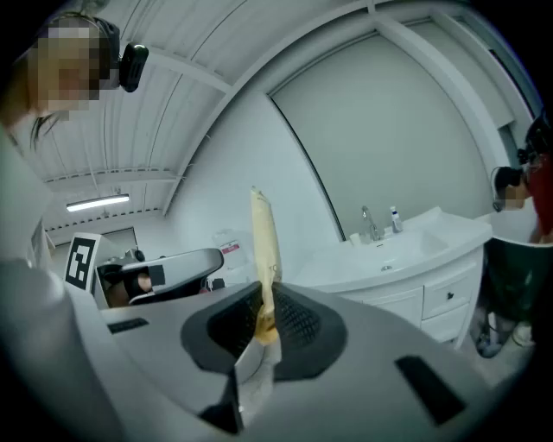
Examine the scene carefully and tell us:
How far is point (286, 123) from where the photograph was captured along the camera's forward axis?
1.090 meters

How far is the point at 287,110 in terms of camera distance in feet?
3.734

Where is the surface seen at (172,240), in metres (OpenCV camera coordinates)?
(-2.643, 0.560, 2.845)

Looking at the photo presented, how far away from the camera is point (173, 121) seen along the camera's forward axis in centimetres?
118.2

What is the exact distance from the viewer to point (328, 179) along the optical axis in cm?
105.8

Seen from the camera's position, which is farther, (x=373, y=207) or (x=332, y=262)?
(x=373, y=207)

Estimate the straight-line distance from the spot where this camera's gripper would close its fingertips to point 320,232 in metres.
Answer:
0.985

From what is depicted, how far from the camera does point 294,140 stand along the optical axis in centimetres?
101.6

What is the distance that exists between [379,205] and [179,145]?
8.499 feet

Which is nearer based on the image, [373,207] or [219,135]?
[373,207]

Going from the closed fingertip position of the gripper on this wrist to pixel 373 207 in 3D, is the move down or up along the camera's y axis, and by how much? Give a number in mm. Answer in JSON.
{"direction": "up", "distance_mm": 143}

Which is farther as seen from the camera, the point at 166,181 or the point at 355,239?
the point at 166,181

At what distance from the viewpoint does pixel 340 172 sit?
999mm

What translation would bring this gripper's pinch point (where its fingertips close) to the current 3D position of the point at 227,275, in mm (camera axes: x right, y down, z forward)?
(-502, 566, 1197)

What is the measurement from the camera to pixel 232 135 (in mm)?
1370

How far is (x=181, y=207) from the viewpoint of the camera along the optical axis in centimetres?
242.7

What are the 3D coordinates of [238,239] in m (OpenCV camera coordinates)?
(-0.418, 0.237, 1.446)

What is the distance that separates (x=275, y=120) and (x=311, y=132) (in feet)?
1.184

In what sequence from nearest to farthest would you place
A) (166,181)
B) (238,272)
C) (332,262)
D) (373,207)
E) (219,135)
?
(332,262) < (373,207) < (238,272) < (219,135) < (166,181)

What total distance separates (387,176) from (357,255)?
0.685 m

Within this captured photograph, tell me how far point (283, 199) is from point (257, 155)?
0.530 metres

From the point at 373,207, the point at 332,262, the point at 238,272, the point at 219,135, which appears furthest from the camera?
the point at 219,135

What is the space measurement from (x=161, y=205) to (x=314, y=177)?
376.9 centimetres

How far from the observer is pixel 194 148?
1593mm

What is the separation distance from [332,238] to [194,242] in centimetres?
238.7

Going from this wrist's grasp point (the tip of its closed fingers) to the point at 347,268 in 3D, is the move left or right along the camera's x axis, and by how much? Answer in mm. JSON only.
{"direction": "right", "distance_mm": 398}

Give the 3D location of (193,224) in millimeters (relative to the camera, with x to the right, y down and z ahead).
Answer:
(-1511, 97, 2188)
